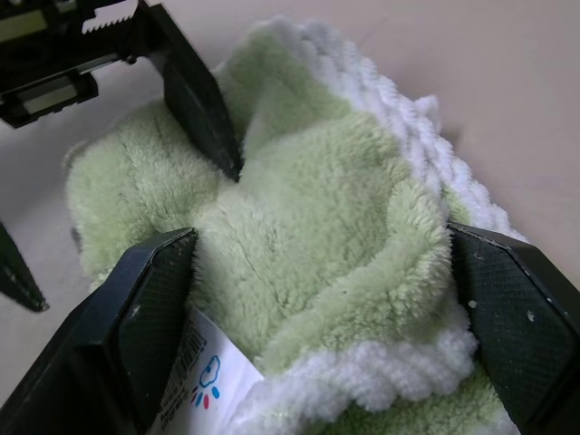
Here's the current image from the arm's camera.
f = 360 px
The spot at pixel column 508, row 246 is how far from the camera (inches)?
2.8
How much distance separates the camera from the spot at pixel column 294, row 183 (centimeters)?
10.0
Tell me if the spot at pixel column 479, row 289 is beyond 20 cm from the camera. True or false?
false
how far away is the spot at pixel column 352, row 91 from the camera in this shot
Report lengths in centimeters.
11.5
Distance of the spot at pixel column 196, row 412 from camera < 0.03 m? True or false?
false
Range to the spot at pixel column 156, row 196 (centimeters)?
11.0
